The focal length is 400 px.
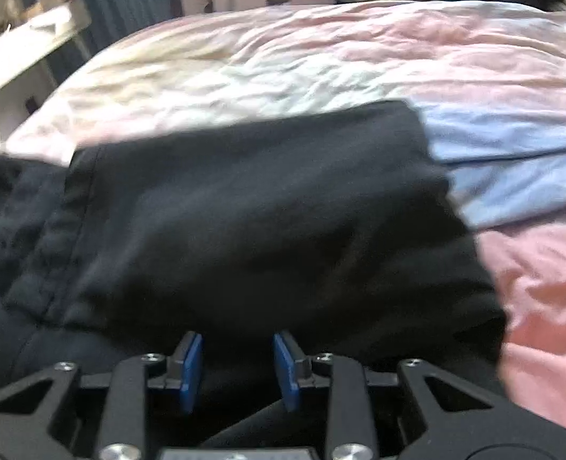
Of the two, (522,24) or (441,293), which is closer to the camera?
(441,293)

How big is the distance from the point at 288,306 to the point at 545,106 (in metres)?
0.369

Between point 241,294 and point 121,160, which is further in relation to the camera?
point 121,160

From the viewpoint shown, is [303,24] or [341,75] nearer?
[341,75]

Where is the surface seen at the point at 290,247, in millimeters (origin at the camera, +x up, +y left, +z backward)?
(-7, -3, -173)

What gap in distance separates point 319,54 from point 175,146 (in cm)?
33.1

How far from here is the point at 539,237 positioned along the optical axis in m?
0.223

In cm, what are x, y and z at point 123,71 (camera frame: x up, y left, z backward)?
(26.6, 25.5, -58.3)

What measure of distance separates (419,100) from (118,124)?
0.350 meters

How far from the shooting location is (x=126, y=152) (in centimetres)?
24.2

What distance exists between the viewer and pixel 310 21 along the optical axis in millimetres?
580

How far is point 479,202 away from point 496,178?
35 mm

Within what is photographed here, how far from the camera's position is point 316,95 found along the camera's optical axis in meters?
0.407

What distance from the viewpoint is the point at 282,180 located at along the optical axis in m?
0.197

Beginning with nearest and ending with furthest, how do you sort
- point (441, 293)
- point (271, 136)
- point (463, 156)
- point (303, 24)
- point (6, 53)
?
1. point (441, 293)
2. point (271, 136)
3. point (463, 156)
4. point (303, 24)
5. point (6, 53)

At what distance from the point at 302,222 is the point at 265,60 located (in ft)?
1.304

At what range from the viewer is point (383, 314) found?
0.166m

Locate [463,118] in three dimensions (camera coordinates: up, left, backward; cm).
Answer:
(10.4, -17.0, -33.6)

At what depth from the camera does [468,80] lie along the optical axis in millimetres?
385

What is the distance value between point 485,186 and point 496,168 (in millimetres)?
28

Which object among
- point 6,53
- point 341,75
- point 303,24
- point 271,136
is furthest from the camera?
point 6,53

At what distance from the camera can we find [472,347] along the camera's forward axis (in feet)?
0.553

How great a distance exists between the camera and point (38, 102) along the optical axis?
1.931 metres
